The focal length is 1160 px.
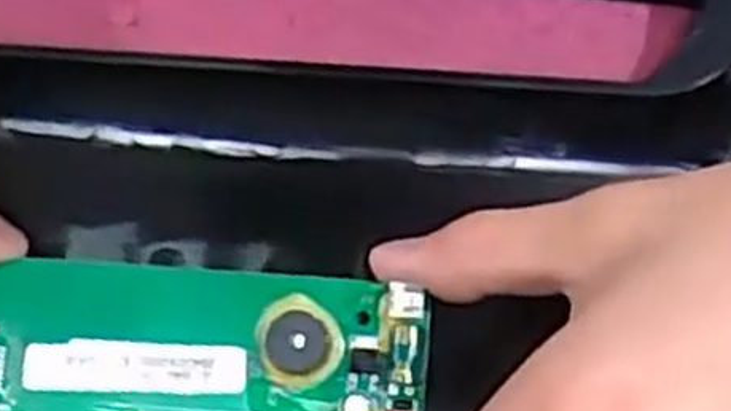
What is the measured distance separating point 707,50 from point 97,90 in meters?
0.147

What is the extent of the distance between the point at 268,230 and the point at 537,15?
0.466 ft

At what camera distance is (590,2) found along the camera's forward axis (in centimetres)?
28.5

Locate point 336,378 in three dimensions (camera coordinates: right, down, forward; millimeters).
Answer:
(-6, 38, 254)

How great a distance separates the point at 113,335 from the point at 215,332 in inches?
0.92

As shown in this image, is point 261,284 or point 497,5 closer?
point 261,284

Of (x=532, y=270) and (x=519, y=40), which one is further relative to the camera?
(x=519, y=40)

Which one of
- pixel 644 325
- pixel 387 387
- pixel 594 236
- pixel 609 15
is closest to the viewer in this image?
pixel 644 325

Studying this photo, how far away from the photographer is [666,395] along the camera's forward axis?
0.182m

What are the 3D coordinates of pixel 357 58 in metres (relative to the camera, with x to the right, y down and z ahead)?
(-0.002, -0.037, 0.292)

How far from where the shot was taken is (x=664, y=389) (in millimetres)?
182

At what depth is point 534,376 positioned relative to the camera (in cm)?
19.7

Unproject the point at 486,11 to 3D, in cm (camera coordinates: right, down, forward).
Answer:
(3.0, -4.8, 28.8)

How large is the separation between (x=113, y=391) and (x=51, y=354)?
0.016m

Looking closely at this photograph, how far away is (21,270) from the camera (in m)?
0.263

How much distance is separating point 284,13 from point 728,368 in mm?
149

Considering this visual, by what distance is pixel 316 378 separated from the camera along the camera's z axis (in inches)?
9.95

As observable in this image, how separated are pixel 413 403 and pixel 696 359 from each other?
0.265 ft

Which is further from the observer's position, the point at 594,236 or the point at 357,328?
the point at 357,328

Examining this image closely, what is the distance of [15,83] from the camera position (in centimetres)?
28.6

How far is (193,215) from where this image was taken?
39.2 centimetres

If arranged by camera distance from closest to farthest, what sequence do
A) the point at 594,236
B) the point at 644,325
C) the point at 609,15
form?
the point at 644,325, the point at 594,236, the point at 609,15

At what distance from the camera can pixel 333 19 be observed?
0.950ft
